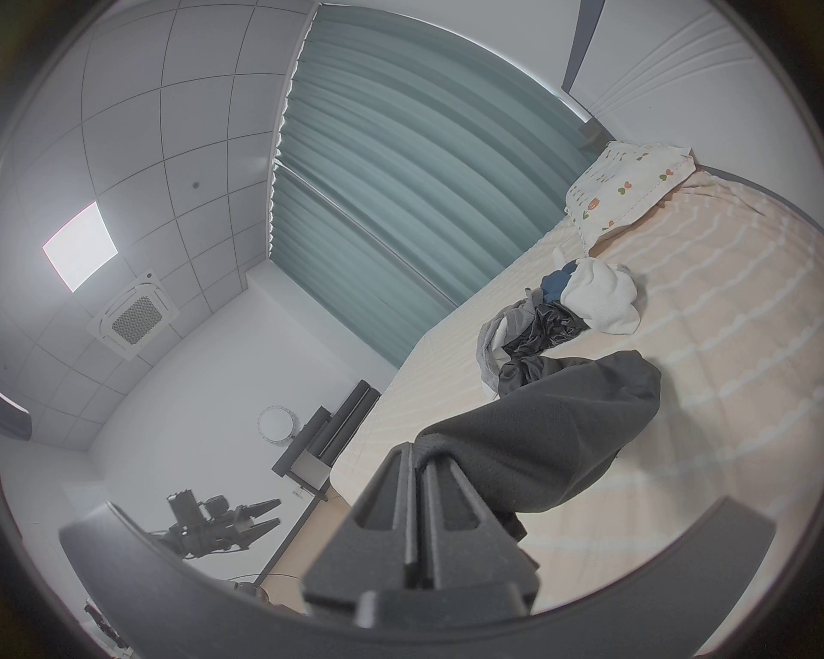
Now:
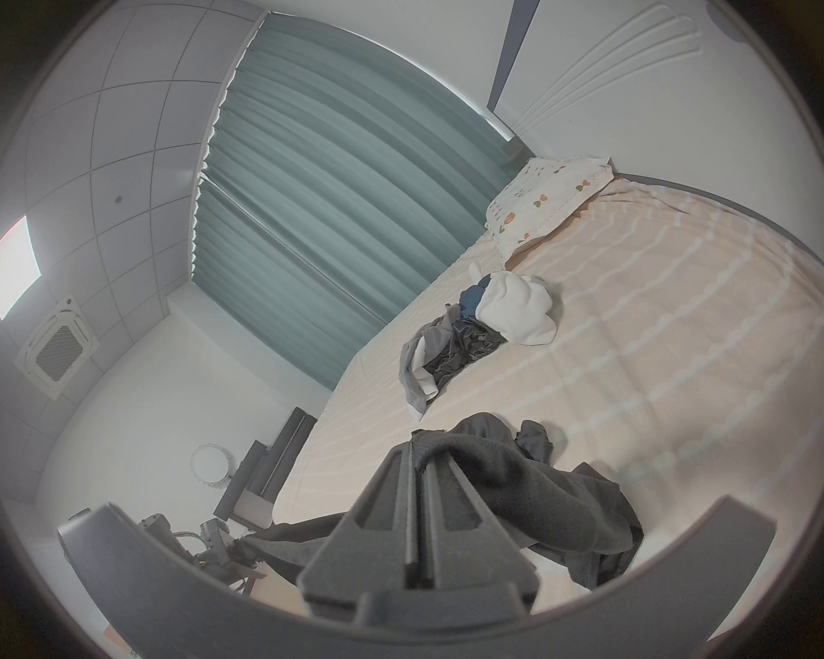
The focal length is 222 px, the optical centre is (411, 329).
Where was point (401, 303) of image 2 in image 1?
[473, 286]
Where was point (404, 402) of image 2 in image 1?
[478, 380]
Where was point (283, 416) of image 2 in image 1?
[349, 387]
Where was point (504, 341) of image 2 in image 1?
[586, 328]
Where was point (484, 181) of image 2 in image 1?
[562, 164]
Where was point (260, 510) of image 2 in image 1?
[317, 471]
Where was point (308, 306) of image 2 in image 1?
[381, 285]
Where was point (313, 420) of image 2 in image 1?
[377, 393]
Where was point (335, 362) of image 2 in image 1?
[403, 341]
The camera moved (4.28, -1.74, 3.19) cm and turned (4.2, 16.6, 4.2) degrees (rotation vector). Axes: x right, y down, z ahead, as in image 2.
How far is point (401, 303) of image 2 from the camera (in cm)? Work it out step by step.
Match in image 1: (473, 286)
Lens distortion: small
Without the rotation = (473, 286) rotated by (-4.2, -16.6, -4.2) degrees = (404, 302)
Parallax in x = 404 − 401 = 3 px, too small to triangulate
Estimated depth ≈ 196.1 cm
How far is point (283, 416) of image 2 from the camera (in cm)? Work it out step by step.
Match in image 1: (349, 387)
Lens distortion: too large to triangulate
Estimated depth ≈ 269.9 cm
